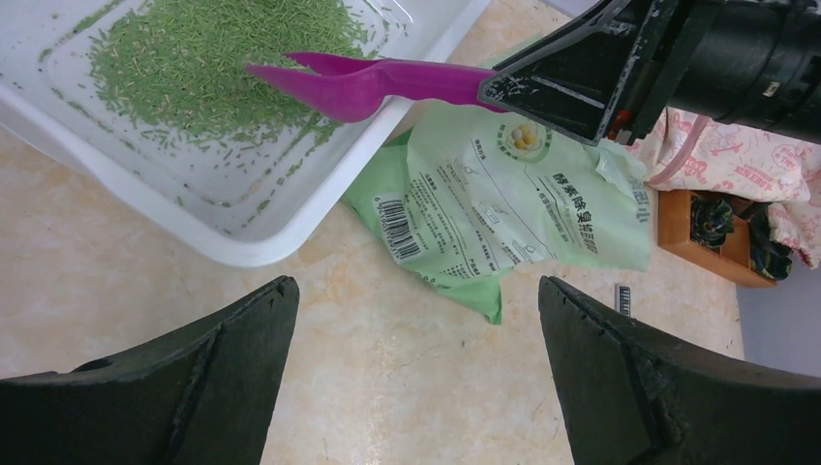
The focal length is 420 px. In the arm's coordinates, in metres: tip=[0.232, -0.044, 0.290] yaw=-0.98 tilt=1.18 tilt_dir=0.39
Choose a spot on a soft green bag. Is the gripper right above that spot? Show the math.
Soft green bag: pixel (483, 196)
Where the gripper would land: (288, 324)
Gap right in the picture ~ 0.130 m
Gap up in the picture ~ 0.103 m
Picture right, in the arm's axes = (cos(yaw), sin(yaw)) = (cos(-0.98), sin(-0.98)) = (0.557, -0.830)
Picture up, in the arm's axes = (-sin(yaw), cos(yaw)) = (0.830, 0.557)
Move = gap right * picture right + gap up * picture up = 0.130 * (0.557, -0.830) + 0.103 * (0.830, 0.557) = (0.158, -0.051) m
Goal = tip + move = (0.232, -0.044) + (0.158, -0.051) = (0.390, -0.095) m
Distance to move = sqrt(0.158**2 + (-0.051)**2) = 0.166 m
Lined up (within 0.02 m)? 0.166 >= 0.02, so no
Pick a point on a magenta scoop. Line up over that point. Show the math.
Magenta scoop: pixel (346, 91)
Where the gripper would land: (288, 324)
Gap right in the picture ~ 0.001 m
Gap up in the picture ~ 0.152 m
Picture right, in the arm's axes = (cos(yaw), sin(yaw)) = (cos(-0.98), sin(-0.98)) = (0.557, -0.830)
Picture up, in the arm's axes = (-sin(yaw), cos(yaw)) = (0.830, 0.557)
Move = gap right * picture right + gap up * picture up = 0.001 * (0.557, -0.830) + 0.152 * (0.830, 0.557) = (0.127, 0.084) m
Goal = tip + move = (0.232, -0.044) + (0.127, 0.084) = (0.359, 0.040) m
Distance to move = sqrt(0.127**2 + 0.084**2) = 0.152 m
Lined up to begin with (within 0.02 m)? 0.152 >= 0.02, so no
